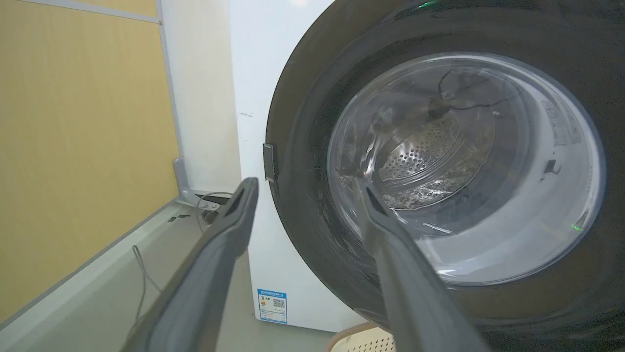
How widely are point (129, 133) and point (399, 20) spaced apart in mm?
866

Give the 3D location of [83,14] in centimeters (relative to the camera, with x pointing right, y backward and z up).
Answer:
(-58.3, -57.4, 40.0)

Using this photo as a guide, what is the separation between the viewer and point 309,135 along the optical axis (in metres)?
0.373

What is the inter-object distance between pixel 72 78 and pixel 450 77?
33.50 inches

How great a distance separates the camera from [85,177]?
0.657m

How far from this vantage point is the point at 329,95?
0.347 meters

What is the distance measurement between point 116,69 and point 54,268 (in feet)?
1.915

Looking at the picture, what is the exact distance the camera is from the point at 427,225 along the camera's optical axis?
17.21 inches

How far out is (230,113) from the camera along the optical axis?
0.944m

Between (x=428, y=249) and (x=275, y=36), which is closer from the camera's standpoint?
(x=275, y=36)

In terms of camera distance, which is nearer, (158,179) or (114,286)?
(114,286)

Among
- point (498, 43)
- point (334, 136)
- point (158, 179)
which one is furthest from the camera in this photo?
point (158, 179)

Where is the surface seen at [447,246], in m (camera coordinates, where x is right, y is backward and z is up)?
(0.256, -0.440, -0.143)

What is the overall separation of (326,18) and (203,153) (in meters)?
0.892

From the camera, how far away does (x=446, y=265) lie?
1.452 ft

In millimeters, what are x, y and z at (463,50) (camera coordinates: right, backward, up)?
(193, -293, 152)

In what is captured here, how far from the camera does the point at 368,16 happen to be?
0.283m

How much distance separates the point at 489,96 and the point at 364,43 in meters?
0.204

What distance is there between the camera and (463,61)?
31.0 centimetres

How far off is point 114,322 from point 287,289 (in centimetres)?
50.0

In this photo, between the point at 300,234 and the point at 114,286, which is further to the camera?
the point at 114,286

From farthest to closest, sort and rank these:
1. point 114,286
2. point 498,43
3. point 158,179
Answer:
1. point 158,179
2. point 114,286
3. point 498,43

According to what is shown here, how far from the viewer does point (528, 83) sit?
0.311 meters
